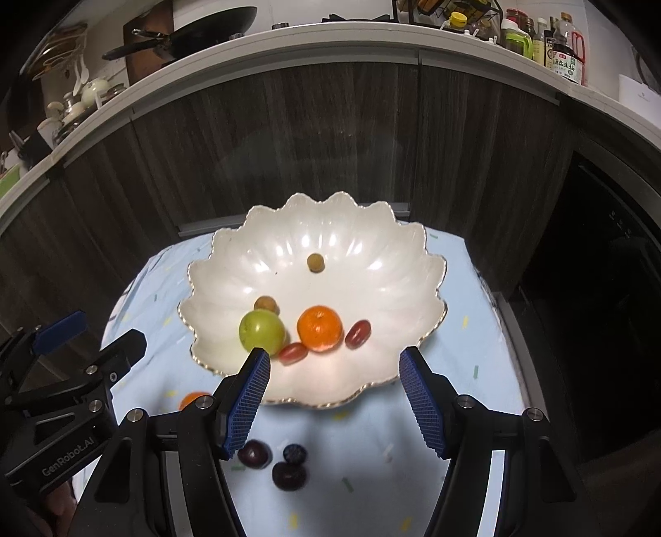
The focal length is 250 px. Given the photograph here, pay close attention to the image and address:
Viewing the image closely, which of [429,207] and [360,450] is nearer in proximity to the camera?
[360,450]

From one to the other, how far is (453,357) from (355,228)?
0.208m

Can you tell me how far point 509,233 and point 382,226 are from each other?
493 mm

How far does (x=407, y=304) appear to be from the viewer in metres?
0.270

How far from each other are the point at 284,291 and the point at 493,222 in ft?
1.818

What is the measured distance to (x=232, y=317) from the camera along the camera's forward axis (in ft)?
0.926

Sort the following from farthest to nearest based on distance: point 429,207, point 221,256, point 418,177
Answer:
point 429,207, point 418,177, point 221,256

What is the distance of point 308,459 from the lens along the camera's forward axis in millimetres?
189

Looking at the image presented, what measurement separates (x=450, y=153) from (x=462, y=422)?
0.518 m

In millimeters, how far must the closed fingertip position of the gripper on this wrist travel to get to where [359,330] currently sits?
127

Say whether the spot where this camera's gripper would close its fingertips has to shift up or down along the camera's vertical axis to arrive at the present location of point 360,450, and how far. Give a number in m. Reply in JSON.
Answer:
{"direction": "down", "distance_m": 0.111}

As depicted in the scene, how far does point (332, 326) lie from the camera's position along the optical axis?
0.241m

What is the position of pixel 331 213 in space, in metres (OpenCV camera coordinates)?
(-0.004, -0.099, 0.347)

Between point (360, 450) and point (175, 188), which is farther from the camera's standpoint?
point (175, 188)

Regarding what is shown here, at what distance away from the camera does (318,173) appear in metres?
0.481

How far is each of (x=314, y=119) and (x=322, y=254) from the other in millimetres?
263

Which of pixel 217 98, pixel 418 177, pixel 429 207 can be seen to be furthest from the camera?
pixel 429 207

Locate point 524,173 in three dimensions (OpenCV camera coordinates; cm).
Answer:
(45.0, -26.3, 43.3)

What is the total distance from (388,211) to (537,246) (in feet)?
1.798

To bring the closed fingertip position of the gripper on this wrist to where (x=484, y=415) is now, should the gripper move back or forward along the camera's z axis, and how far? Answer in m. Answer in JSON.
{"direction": "back", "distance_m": 0.065}

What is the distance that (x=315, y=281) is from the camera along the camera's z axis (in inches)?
12.70

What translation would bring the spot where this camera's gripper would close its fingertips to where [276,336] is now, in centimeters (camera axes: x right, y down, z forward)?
(-5.6, 1.3, 10.7)

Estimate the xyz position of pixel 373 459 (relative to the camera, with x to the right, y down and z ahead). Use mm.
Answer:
(34, 154, 184)

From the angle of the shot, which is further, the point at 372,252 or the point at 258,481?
the point at 372,252

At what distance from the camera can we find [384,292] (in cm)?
30.1

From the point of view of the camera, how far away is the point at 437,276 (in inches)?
9.51

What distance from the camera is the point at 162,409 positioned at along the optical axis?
0.705 feet
